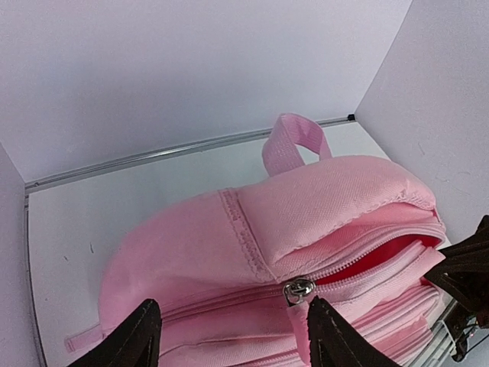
gripper-frame up/down to the bag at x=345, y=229:
Up by 0.5 inches.
forward gap from the gripper tips along the tool axis to the bag:
1.3 inches.
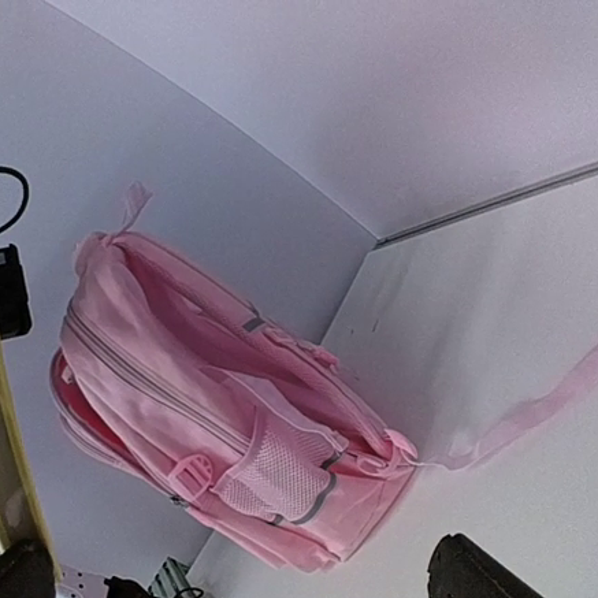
forward gap from the gripper tips along the tool axis to the bag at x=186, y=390:
10.2 inches.
